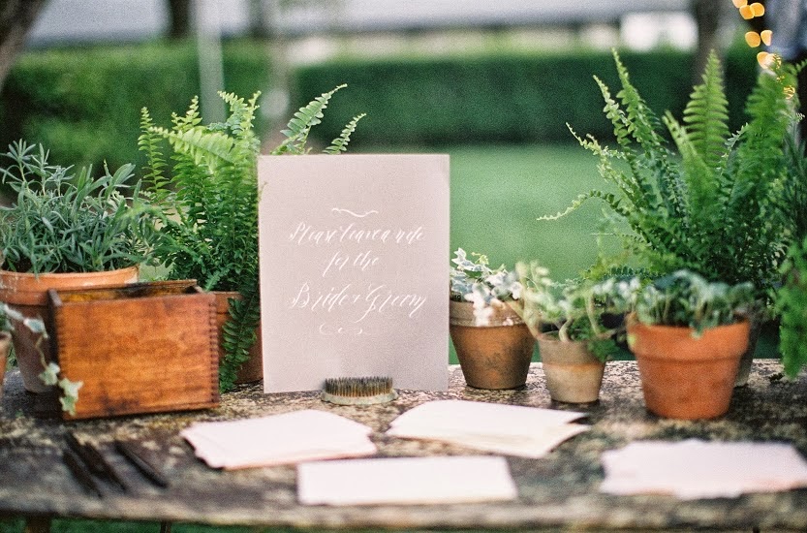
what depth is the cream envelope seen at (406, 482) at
124 centimetres
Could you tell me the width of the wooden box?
17 centimetres
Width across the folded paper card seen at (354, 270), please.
20 centimetres
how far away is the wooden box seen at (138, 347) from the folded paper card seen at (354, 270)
25 centimetres
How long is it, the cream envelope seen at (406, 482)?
19 centimetres
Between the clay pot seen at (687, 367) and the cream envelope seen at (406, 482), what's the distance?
32 centimetres
